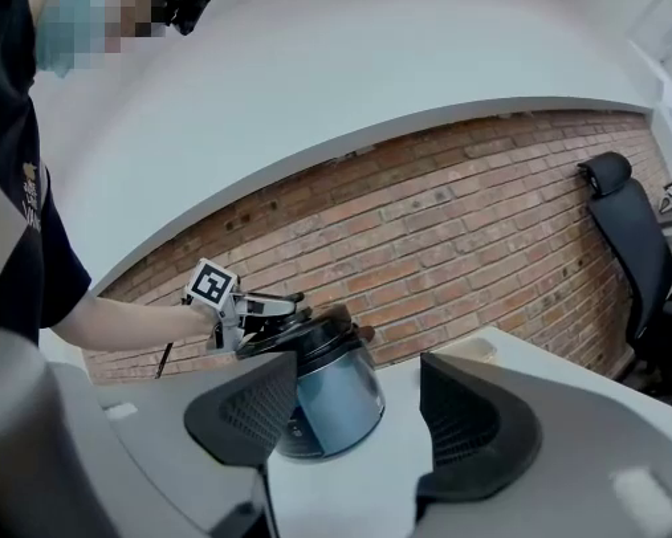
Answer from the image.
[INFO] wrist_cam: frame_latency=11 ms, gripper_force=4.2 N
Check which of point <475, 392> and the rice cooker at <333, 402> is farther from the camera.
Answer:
the rice cooker at <333, 402>
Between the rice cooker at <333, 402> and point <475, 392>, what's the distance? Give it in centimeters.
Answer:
27.9 cm
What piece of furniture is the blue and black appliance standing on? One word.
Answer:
Table
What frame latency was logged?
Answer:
The logged frame latency was 11 ms.
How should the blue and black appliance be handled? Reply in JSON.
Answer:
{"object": "blue and black appliance", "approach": "slow", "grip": "firm", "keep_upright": true, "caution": "may be hot, and another hand is at its top"}
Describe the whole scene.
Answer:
A person in a dark short-sleeved top reaches toward a blue and black appliance on a white table, using a device with a black and white square marker on it. Two black gripper fingers frame the view in the foreground. Behind the table are a brick wall, a white wall area and a black office chair.
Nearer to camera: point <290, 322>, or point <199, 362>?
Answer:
point <290, 322>
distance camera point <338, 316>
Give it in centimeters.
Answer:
35.1 cm
